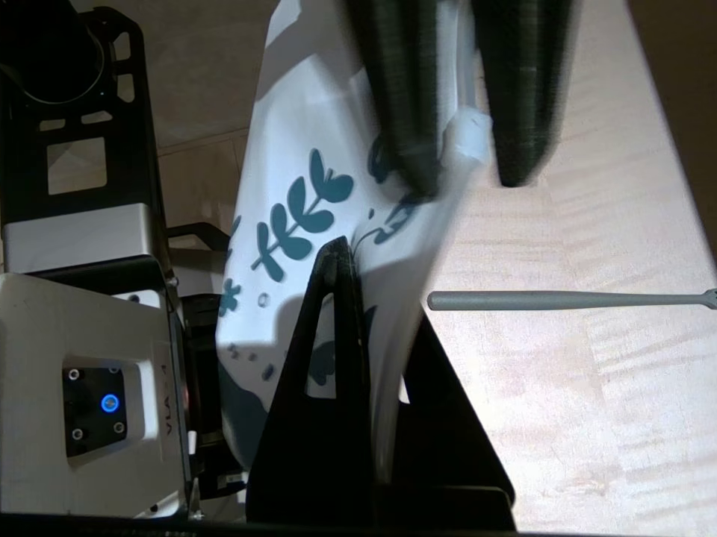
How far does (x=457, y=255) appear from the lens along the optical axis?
0.295 metres

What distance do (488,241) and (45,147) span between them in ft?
1.440

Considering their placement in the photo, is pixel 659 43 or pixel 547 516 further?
pixel 659 43

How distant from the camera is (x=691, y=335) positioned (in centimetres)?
28.7

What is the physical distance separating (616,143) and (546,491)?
20.9 cm

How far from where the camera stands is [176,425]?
421mm

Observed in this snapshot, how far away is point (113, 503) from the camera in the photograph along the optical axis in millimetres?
281

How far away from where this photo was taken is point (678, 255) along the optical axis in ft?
0.972

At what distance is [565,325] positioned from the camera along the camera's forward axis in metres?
0.287

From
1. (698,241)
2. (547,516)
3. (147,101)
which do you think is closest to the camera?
(547,516)

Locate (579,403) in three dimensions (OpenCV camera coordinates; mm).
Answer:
(122, 74, 278)

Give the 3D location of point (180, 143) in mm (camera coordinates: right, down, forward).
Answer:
(-427, -300, 1122)

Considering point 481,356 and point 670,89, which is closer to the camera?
point 481,356

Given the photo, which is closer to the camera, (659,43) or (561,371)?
(561,371)

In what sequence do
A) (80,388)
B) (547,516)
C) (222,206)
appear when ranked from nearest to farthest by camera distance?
1. (547,516)
2. (80,388)
3. (222,206)

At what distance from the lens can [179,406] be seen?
0.433 m

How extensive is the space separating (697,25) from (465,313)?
0.783 ft

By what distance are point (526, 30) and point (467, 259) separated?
21.5 cm

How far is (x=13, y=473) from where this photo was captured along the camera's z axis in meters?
0.192

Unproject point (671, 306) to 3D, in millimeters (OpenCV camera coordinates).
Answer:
(176, 22, 290)

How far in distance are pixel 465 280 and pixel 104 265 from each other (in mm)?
329

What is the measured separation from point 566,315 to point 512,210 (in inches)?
2.70

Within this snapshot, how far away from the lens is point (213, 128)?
1124mm
